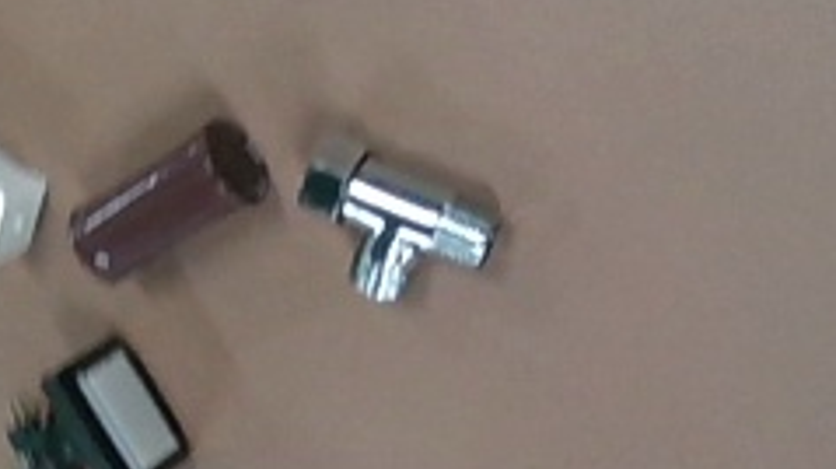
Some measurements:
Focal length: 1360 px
To bring the chrome fitting to the brown cylinder, should the robot move it toward the left or the right side of the image?
left

Does the brown cylinder have a width below 0.4 inches?
no

